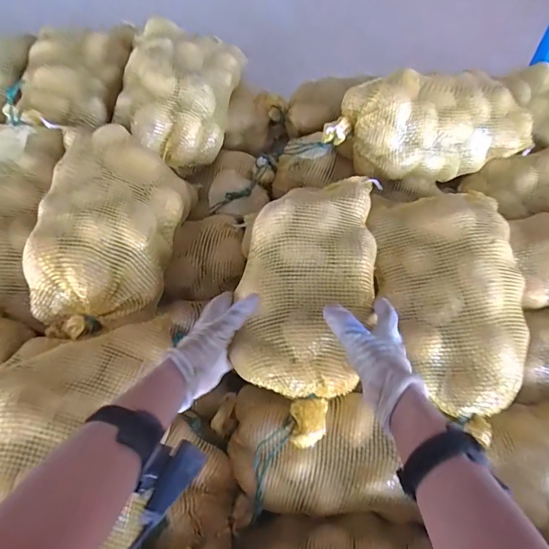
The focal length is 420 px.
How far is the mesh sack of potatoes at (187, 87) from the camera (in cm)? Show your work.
Edges: (218, 39), (175, 171)
Real size ≈ 24.6 cm
Size in the image = √((218 − 175)² + (171 − 39)²) = 139 px
Depth = focal length × real size / size in the image = 420 × 24.6 / 139 = 74.3 cm
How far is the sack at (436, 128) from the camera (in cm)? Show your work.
Edges: (352, 160), (531, 116)
Real size ≈ 30.9 cm
Size in the image = √((531 − 352)² + (160 − 116)²) = 184 px
Depth = focal length × real size / size in the image = 420 × 30.9 / 184 = 70.5 cm
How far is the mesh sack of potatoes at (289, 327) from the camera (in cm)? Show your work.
Edges: (328, 185), (299, 448)
Real size ≈ 34.5 cm
Size in the image = √((328 − 299)² + (448 − 185)²) = 265 px
Depth = focal length × real size / size in the image = 420 × 34.5 / 265 = 54.7 cm
